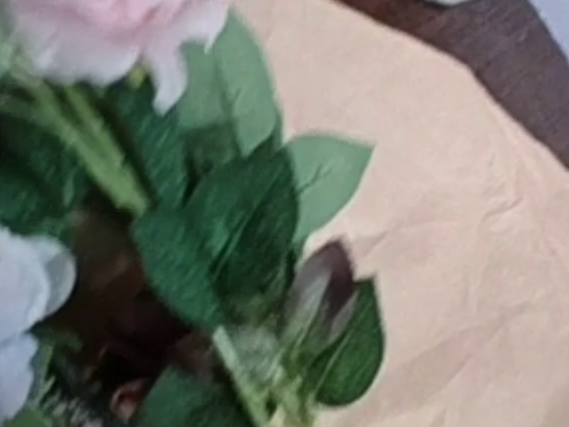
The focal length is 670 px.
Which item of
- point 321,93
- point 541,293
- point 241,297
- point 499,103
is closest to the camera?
point 241,297

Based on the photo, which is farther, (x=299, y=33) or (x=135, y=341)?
(x=299, y=33)

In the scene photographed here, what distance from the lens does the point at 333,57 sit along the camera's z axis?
0.331 metres

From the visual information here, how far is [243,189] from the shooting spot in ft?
0.571

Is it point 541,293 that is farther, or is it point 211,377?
point 541,293

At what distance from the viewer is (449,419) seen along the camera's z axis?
295 mm

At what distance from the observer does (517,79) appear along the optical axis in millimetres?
451

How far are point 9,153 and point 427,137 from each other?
25.2cm

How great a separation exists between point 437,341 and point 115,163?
20.4 centimetres

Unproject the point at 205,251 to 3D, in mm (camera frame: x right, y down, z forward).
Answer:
(-19, 9, 165)

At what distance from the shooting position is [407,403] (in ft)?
0.932

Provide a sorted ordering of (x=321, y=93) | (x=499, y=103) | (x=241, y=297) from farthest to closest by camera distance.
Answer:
(x=499, y=103) → (x=321, y=93) → (x=241, y=297)

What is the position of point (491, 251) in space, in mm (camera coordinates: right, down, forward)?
(111, 19, 350)

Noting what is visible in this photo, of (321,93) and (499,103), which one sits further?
(499,103)

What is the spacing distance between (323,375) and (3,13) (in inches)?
4.76

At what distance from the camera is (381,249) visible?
1.002 ft

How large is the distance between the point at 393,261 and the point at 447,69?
0.139 m

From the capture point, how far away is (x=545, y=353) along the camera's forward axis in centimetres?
35.3

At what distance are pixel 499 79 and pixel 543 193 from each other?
0.082 metres

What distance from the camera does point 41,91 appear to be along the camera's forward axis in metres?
0.140

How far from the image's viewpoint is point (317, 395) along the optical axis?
178 mm

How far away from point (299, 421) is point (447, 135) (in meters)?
0.226

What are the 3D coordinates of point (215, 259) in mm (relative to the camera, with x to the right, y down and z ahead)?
(-17, 11, 166)
